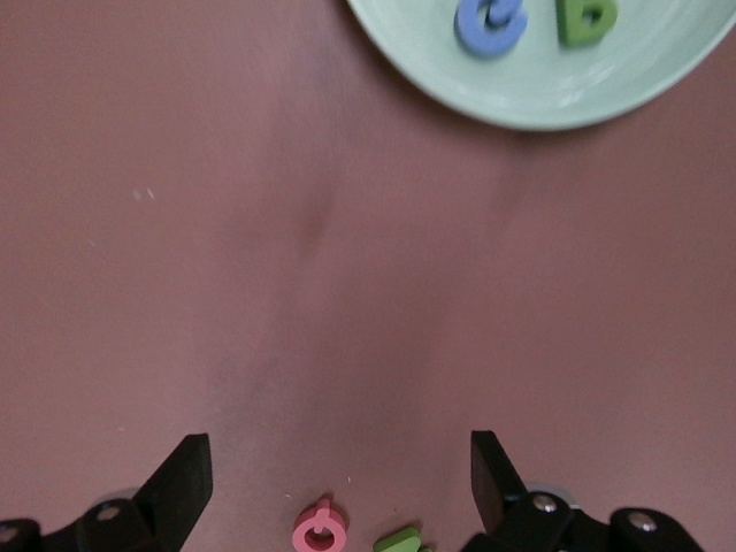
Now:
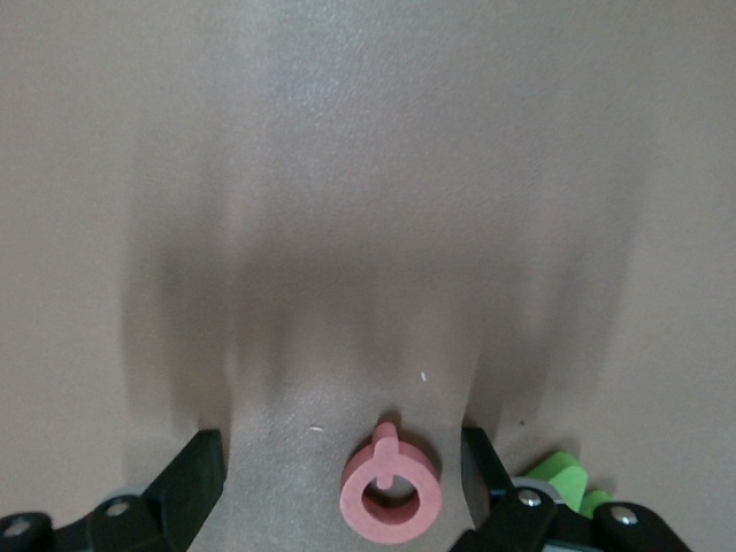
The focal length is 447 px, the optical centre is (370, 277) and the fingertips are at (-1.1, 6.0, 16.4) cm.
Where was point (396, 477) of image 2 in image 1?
[324, 528]
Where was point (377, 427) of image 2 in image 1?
[320, 500]
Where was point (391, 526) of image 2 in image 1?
[317, 551]
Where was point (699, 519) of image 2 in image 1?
out of view
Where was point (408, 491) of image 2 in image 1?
[329, 535]
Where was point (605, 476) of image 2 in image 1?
[432, 542]
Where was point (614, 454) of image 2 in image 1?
[439, 532]
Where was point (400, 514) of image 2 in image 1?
[323, 545]
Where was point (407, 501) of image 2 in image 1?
[328, 540]
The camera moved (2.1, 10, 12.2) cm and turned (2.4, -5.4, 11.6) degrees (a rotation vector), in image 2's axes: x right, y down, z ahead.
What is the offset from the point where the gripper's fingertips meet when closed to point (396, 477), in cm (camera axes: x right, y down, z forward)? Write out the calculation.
Same point in image 1: (324, 528)
Lens distortion: small
Without the rotation = (324, 528) rotated by (-2.4, 5.4, -11.6) degrees = (420, 553)
Parallax in y = 553 - 477 = 76 px
Pixels from centre = 553 - 277 = 276 px
Depth = (focal length × move down - pixels from centre × move ahead) / parallax = (447 × 10 - 276 × 12.2) / 76 = (4470 - 3367.2) / 76 = 1102.8 / 76 = 14.5 cm
Right of the camera = (x - centre x) × depth / focal length = (396 - 370) × 14.5 / 447 = 0.8 cm
Down from the camera = (y - centre y) × depth / focal length = (477 - 277) × 14.5 / 447 = 6.5 cm
Offset = (right, down, depth) - fingertips = (0.8, 6.5, 14.5) - (-1.1, 6.0, 16.4) = (1.9, 0.5, -1.9) cm
Would the fingertips close on that exact spot? yes
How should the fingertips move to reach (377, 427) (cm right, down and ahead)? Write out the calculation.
Same point in image 1: (320, 500)
Lens distortion: small
Without the rotation = (320, 500) rotated by (-2.4, 5.4, -11.6) degrees = (410, 525)
Parallax in y = 525 - 427 = 98 px
Pixels from centre = 525 - 277 = 248 px
Depth = (focal length × move down - pixels from centre × move ahead) / parallax = (447 × 10 - 248 × 12.2) / 98 = (4470 - 3025.6) / 98 = 1444.4 / 98 = 14.7 cm
Right of the camera = (x - centre x) × depth / focal length = (377 - 370) × 14.7 / 447 = 0.2 cm
Down from the camera = (y - centre y) × depth / focal length = (427 - 277) × 14.7 / 447 = 4.9 cm
Offset = (right, down, depth) - fingertips = (0.2, 4.9, 14.7) - (-1.1, 6.0, 16.4) = (1.3, -1.1, -1.7) cm
Would the fingertips close on that exact spot? maybe
